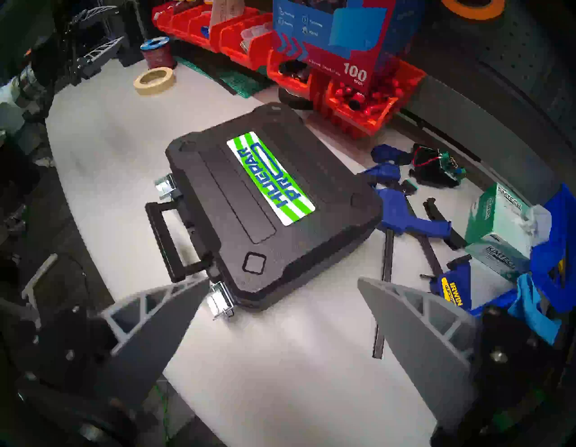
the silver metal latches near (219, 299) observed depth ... 10 in
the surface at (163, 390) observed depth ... 33 in
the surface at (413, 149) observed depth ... 17 in
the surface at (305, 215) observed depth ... 10 in
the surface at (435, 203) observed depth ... 16 in
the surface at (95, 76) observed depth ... 25 in
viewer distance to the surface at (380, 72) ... 11 in
